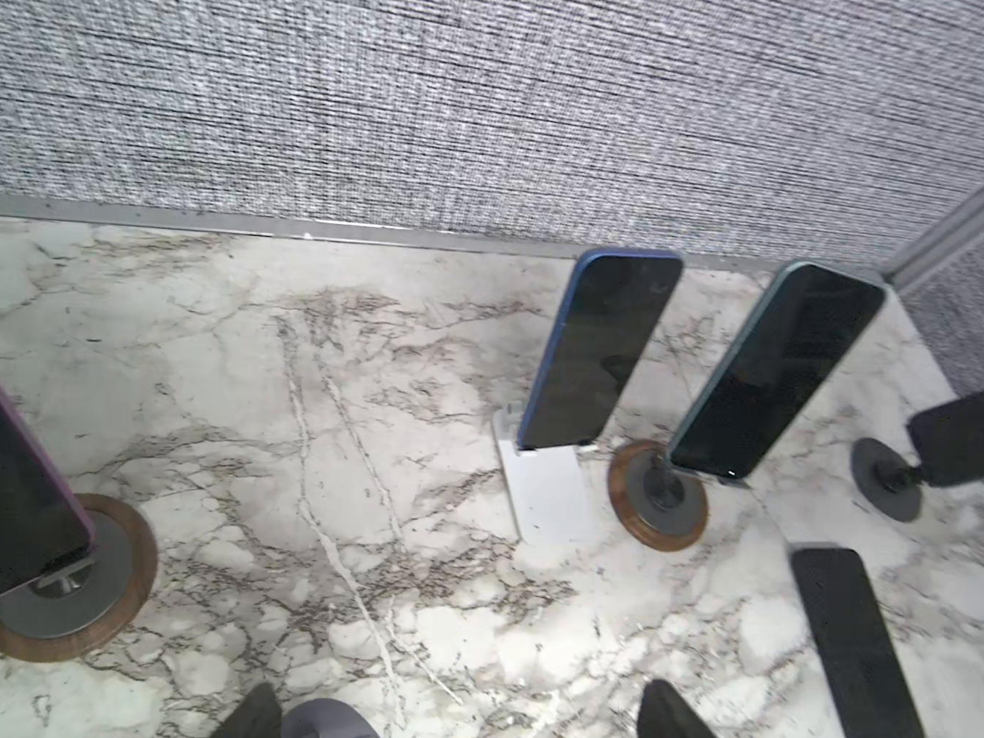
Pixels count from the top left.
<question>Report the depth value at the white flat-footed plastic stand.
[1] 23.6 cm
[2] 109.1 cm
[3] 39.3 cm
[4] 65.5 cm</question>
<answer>3</answer>
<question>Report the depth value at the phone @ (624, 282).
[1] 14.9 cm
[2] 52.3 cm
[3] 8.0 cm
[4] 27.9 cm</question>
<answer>4</answer>
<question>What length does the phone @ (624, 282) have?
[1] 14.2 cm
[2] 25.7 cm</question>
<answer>1</answer>
